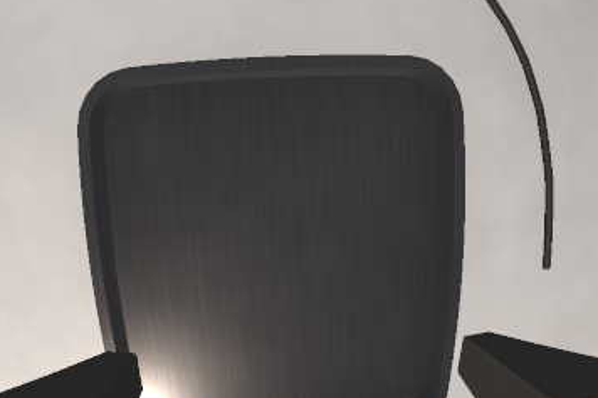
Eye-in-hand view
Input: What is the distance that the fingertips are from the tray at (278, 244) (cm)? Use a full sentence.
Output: Right now, the tray is 5.5 cm from the gripper tips.
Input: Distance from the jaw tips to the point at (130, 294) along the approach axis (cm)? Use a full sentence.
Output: Along where the gripper points, the separation between its tips and the point at (130, 294) is 5.0 cm.
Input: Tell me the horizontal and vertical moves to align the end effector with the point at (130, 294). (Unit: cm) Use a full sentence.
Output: Lining up the fingers on the point at (130, 294) means moving them 6.3 cm left and 0.1 cm up.
